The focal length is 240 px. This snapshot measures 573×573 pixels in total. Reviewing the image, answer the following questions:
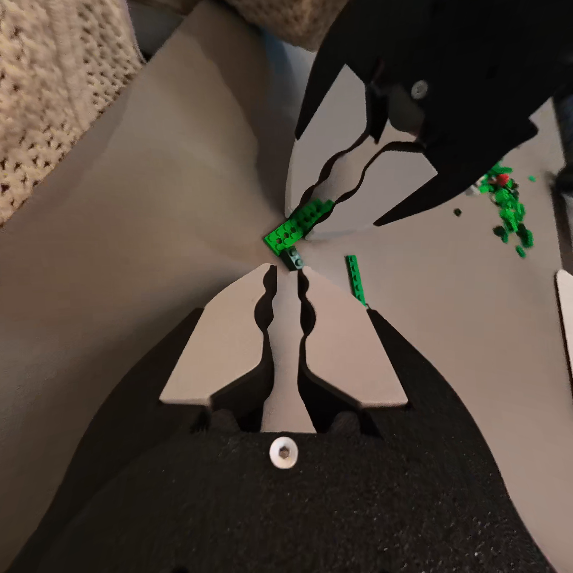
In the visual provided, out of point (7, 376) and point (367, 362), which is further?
point (7, 376)

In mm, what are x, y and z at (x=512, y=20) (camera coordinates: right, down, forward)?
(74, -87, 79)

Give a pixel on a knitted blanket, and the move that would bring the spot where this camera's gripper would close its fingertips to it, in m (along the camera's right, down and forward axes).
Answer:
[46,93], offset (-0.110, -0.079, -0.034)

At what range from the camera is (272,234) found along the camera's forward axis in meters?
0.171

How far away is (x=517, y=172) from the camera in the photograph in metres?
0.389

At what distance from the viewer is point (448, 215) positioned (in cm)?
27.8

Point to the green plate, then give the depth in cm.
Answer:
(283, 235), 17.7 cm

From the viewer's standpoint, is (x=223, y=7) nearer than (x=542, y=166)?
Yes

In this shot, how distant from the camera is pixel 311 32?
0.623 ft

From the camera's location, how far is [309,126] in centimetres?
13.1

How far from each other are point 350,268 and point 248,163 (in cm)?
11.4

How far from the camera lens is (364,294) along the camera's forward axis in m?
0.200

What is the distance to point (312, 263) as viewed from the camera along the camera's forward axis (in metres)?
0.186

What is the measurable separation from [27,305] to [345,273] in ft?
0.627

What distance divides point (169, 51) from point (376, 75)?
0.163 metres

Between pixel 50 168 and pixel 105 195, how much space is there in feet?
0.092

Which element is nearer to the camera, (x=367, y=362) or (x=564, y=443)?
(x=367, y=362)

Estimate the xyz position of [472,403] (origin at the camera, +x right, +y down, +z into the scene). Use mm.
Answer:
(171, 108, 221)

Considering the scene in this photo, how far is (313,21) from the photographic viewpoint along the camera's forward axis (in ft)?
0.601
